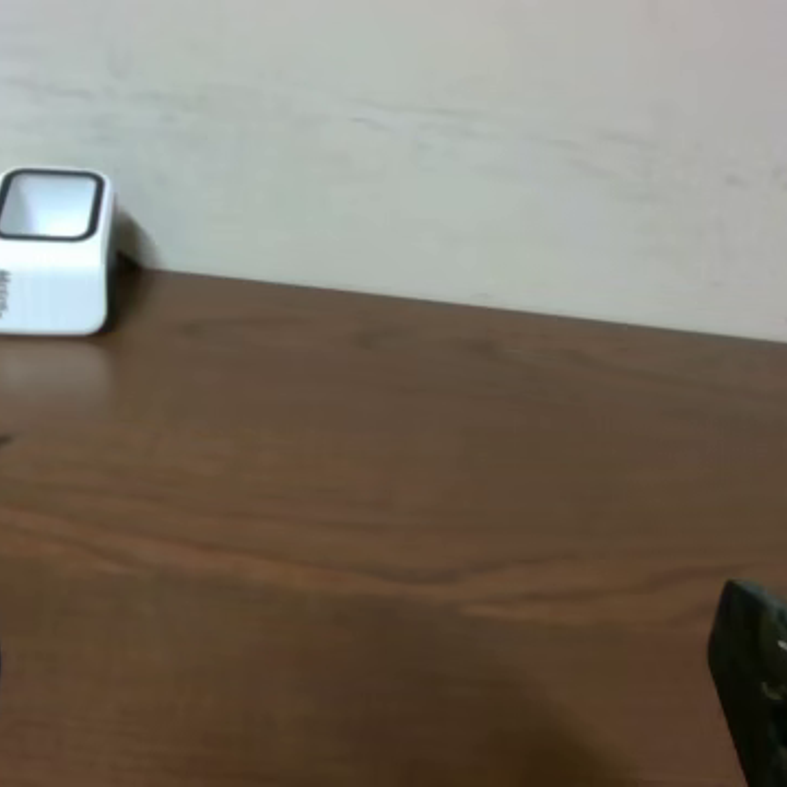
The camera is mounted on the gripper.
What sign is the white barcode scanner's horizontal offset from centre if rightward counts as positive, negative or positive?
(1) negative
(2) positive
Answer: 1
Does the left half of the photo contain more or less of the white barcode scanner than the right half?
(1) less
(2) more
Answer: 2
